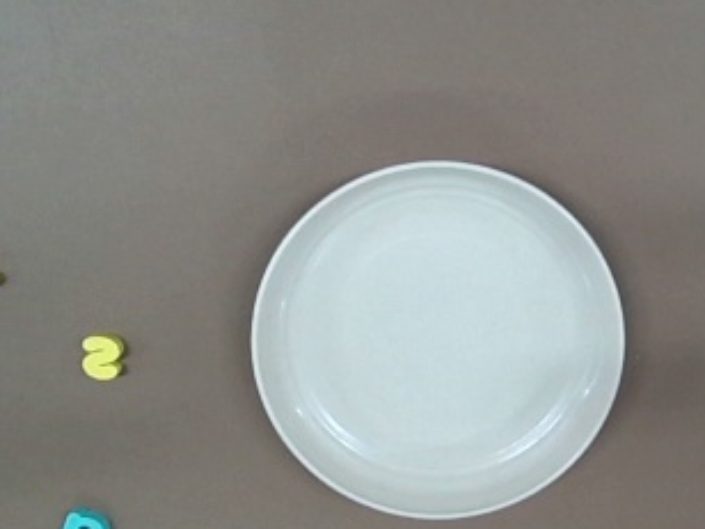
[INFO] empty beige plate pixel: (440, 337)
